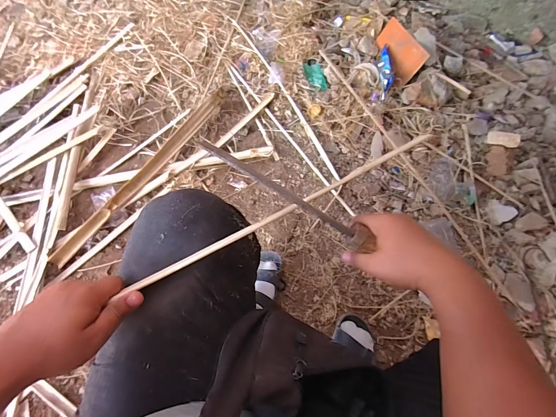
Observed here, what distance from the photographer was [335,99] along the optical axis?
0.97 meters

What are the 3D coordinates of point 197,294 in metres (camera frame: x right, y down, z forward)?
(-0.097, 0.104, 0.360)

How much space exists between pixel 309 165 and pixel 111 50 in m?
0.80

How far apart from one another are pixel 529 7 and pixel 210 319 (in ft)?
4.69

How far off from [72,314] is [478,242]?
3.040 feet

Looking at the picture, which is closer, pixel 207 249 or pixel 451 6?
pixel 207 249

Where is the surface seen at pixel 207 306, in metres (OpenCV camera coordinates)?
(-0.086, 0.120, 0.363)

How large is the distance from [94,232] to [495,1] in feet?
5.08

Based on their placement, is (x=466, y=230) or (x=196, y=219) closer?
(x=196, y=219)

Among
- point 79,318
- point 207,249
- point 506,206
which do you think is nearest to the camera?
point 79,318

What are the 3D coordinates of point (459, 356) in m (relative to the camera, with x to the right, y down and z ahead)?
(0.166, 0.135, 0.273)

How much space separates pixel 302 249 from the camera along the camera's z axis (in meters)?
0.82

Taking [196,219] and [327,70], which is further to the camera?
[327,70]

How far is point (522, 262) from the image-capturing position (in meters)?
0.78

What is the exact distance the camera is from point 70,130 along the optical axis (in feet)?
3.09

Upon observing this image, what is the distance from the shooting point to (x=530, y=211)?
81.2cm

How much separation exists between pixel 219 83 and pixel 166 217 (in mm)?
788

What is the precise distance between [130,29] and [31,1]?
530 millimetres

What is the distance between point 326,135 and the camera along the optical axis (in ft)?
3.08

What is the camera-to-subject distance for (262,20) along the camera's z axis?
3.528ft

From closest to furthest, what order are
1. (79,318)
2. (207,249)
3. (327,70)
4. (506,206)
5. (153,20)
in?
(79,318)
(207,249)
(506,206)
(327,70)
(153,20)

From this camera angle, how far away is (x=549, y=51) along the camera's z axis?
104.4cm

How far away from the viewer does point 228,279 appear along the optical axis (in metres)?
0.39
